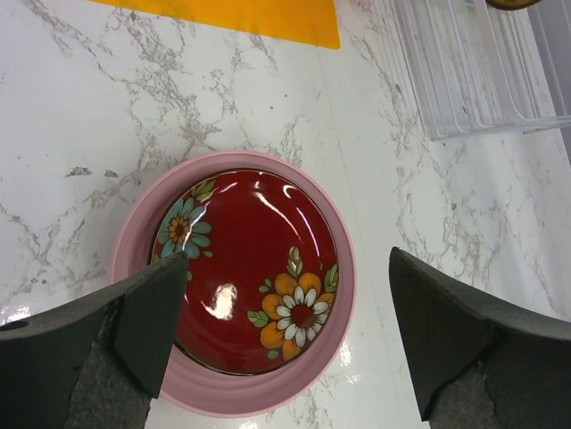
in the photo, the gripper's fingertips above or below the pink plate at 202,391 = above
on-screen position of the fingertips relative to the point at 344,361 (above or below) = above
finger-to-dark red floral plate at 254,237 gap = 140 mm
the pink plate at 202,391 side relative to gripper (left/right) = left
